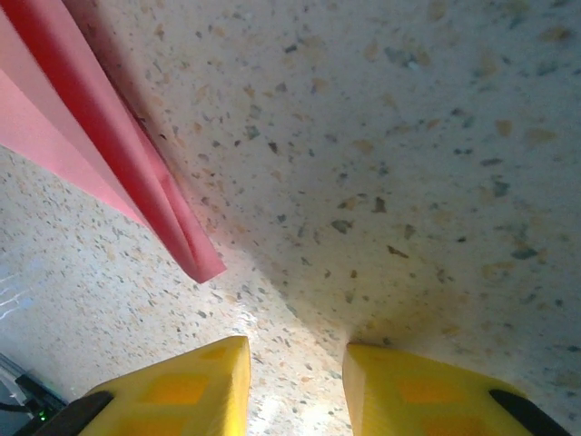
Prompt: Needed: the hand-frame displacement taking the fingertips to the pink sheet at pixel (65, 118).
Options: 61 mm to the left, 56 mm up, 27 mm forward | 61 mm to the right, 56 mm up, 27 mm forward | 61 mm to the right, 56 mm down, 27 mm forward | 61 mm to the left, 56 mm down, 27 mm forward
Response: 61 mm to the left, 56 mm up, 27 mm forward

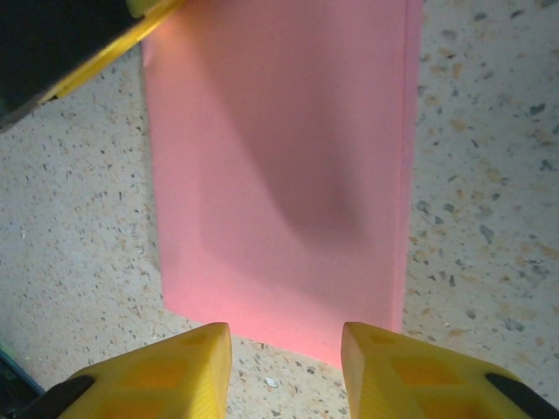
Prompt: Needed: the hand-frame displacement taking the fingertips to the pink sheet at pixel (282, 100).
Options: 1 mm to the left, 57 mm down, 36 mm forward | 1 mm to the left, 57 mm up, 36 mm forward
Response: 1 mm to the left, 57 mm up, 36 mm forward

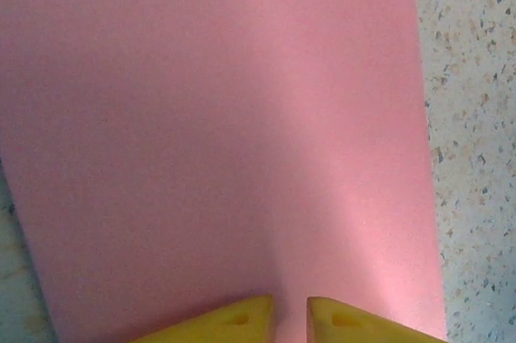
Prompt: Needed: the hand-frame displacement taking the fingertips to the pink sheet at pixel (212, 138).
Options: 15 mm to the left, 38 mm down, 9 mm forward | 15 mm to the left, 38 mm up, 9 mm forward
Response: 15 mm to the left, 38 mm up, 9 mm forward

